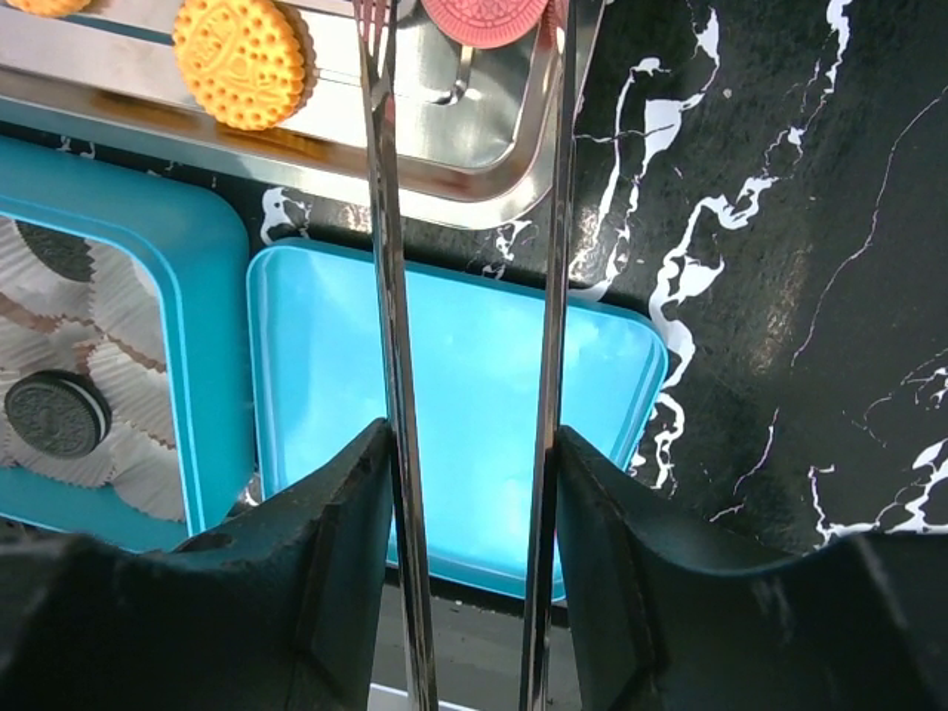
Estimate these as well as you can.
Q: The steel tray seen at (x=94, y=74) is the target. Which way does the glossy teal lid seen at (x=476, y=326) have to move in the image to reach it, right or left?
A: Left
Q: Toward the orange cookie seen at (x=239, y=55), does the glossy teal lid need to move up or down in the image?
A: Up
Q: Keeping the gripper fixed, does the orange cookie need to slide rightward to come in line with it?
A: Yes
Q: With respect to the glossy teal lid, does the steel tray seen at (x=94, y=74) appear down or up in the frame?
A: Up
